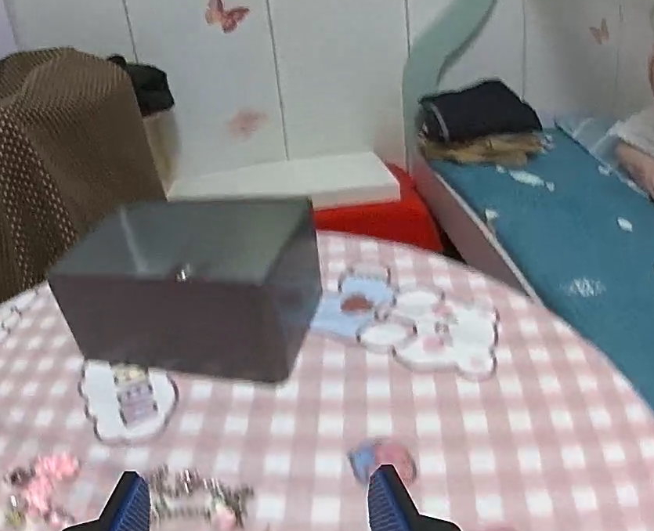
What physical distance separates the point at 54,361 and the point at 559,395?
32.0cm

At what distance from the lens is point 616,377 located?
246mm

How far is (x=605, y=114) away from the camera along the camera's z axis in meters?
1.537

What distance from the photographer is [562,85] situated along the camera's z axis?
4.860 feet

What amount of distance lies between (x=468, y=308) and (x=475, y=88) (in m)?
1.234

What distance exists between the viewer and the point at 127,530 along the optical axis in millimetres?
87

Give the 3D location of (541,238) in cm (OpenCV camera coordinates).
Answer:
(45.1, -7.4, 95.4)

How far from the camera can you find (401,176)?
1512 millimetres

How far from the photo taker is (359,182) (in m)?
1.316

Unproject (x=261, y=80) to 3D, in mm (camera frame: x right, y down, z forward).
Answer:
(-179, -571, 1398)

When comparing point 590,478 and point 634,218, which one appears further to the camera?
point 634,218

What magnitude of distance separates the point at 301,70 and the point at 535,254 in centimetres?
88.4

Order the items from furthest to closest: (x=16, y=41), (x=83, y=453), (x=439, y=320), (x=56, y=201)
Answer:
(x=16, y=41) > (x=56, y=201) > (x=439, y=320) > (x=83, y=453)

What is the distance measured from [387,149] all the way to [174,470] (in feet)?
4.811

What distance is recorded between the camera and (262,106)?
56.73 inches

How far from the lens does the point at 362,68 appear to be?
1421 millimetres

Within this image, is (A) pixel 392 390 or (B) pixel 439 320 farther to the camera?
(B) pixel 439 320

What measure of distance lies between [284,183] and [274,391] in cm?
114.6

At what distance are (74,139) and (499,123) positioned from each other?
105.3 cm

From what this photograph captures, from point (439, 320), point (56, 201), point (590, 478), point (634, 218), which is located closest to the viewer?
point (590, 478)

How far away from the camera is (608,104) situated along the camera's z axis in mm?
1515

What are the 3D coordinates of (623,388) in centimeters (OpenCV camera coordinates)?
(17.5, 6.0, 23.7)

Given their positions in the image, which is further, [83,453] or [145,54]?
[145,54]
